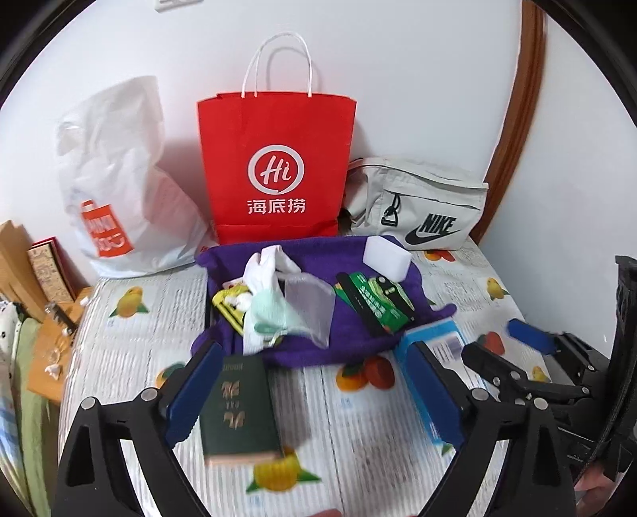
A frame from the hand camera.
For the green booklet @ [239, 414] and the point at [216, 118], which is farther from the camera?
The point at [216, 118].
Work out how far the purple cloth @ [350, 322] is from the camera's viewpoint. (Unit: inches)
Approximately 14 inches.
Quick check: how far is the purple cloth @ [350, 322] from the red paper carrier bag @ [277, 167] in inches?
Approximately 10 inches.
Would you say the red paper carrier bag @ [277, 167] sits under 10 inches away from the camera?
No.
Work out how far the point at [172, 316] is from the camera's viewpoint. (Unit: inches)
Approximately 13 inches.
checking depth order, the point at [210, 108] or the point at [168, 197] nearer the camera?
The point at [210, 108].
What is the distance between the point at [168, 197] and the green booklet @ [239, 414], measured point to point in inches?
Approximately 12 inches.
